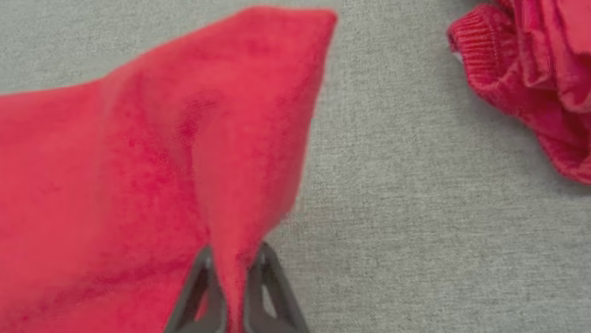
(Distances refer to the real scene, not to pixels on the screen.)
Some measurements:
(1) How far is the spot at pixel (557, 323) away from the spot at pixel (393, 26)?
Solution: The spot at pixel (393, 26) lies at a distance from the spot at pixel (557, 323) of about 15.6 centimetres.
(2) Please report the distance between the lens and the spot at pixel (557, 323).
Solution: The distance from the camera to the spot at pixel (557, 323) is 17.2 centimetres.
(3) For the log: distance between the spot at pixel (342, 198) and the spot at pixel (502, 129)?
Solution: The Euclidean distance from the spot at pixel (342, 198) to the spot at pixel (502, 129) measures 7.2 centimetres.
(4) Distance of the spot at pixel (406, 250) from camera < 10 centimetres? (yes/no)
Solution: no
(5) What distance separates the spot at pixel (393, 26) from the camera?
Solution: Measured from the camera, the spot at pixel (393, 26) is 26.1 centimetres away.
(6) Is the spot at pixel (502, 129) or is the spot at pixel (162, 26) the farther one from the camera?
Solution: As for the spot at pixel (502, 129) and the spot at pixel (162, 26), the farther away is the spot at pixel (162, 26).
